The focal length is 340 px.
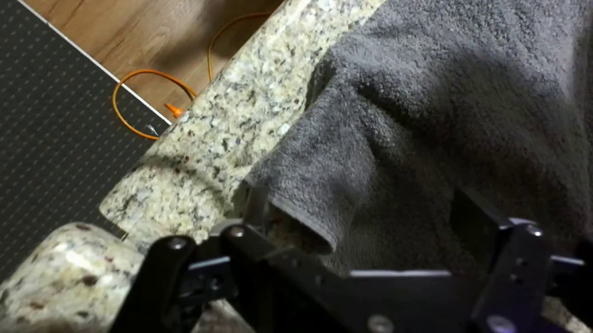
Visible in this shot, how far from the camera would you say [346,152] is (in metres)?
0.236

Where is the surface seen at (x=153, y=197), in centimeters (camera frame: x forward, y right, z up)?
(26.3, -11.3, -2.3)

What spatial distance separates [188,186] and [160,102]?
0.873 metres

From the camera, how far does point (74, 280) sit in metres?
0.149

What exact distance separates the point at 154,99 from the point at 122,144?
16.8 cm

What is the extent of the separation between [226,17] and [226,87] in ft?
2.953

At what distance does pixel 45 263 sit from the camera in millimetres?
147

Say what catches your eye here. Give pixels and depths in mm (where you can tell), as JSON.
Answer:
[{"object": "speckled pale granite counter", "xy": [217, 134], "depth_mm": 268}, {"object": "grey terry-cloth towel", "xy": [439, 116]}]

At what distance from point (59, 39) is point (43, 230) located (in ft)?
1.855

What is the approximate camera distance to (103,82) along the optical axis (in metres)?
0.998

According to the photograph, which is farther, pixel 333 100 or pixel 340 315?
pixel 333 100

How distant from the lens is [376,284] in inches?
3.58

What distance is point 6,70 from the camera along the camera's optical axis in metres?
0.939

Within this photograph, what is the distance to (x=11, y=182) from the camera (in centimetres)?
98.9

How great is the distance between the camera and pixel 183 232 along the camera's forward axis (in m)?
0.273

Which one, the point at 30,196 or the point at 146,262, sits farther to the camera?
the point at 30,196

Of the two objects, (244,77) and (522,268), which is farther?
(244,77)

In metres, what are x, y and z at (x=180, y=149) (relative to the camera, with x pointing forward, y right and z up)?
(0.263, -0.091, 0.014)
